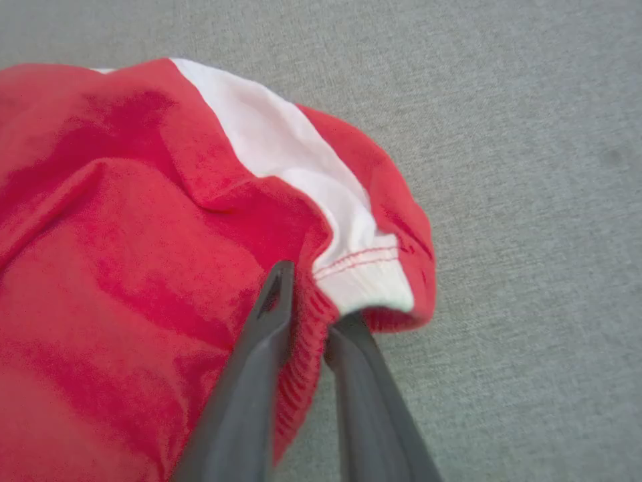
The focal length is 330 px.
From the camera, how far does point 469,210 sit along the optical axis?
12.9 cm

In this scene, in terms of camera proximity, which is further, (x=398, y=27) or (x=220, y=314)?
(x=398, y=27)

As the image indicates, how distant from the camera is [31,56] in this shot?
0.615 feet

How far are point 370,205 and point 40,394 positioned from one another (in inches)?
5.80

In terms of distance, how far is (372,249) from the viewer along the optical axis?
9.2 cm

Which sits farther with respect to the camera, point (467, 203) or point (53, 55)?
point (53, 55)

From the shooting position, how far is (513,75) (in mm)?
144

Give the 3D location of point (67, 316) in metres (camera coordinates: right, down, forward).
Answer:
(-0.106, 0.032, 0.128)

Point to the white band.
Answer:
(280, 146)

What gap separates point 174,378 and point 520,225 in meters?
0.139

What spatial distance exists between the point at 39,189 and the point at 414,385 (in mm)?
175

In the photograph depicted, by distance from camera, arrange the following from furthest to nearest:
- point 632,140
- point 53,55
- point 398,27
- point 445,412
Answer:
point 53,55
point 398,27
point 632,140
point 445,412

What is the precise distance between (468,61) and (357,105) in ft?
0.171

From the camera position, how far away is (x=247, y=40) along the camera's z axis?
164mm

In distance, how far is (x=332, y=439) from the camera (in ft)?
0.367

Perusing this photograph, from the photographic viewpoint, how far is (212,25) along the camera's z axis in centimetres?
17.1

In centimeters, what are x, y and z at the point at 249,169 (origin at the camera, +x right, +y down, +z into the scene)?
(-2.7, -2.8, 12.5)

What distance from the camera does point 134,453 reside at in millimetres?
114
